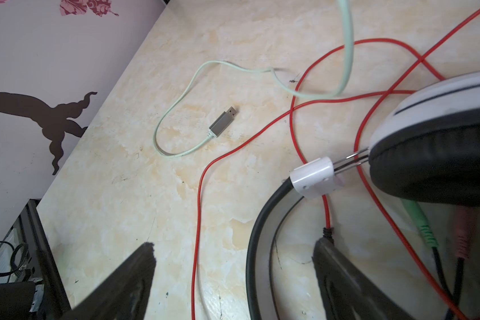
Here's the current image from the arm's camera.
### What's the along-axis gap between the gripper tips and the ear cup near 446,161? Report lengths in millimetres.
~14 mm

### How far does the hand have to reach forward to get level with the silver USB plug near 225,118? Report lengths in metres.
~0.203 m

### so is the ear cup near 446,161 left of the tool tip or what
no

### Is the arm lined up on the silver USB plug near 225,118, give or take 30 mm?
yes

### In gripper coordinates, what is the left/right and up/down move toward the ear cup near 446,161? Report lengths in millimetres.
right: 102 mm, then up: 39 mm

